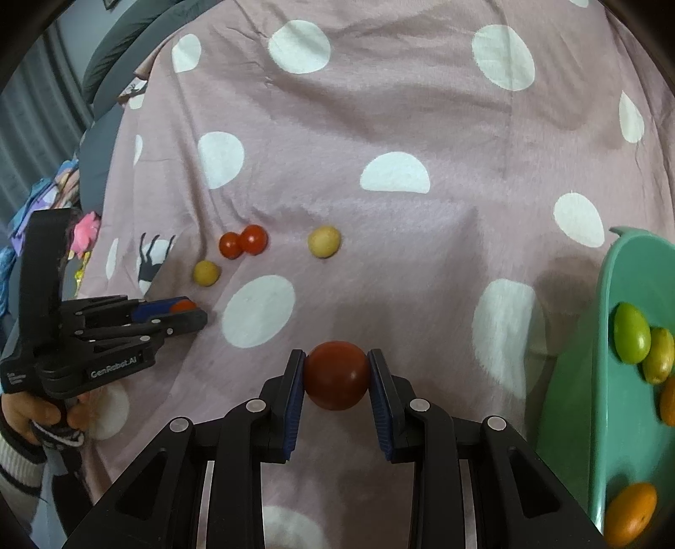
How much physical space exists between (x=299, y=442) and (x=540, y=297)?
0.574 ft

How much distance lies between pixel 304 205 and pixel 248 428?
0.655 ft

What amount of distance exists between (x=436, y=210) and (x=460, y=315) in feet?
0.304

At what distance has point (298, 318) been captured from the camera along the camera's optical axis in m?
0.192

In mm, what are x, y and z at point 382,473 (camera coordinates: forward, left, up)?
(110, -24, -97)

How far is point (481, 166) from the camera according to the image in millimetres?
208

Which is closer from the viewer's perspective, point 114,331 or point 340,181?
point 114,331

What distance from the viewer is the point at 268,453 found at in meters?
0.065

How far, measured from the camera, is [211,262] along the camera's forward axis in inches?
9.38

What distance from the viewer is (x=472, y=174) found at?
0.704ft

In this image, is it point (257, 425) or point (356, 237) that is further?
point (356, 237)

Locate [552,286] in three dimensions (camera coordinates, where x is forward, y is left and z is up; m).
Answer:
(0.139, -0.155, 0.002)

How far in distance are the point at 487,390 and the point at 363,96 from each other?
0.253 metres

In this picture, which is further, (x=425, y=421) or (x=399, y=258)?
(x=399, y=258)

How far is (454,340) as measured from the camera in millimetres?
130

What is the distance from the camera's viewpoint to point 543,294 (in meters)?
0.132

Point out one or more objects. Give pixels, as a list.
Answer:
- green bowl [612,338]

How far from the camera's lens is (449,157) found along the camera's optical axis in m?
0.218
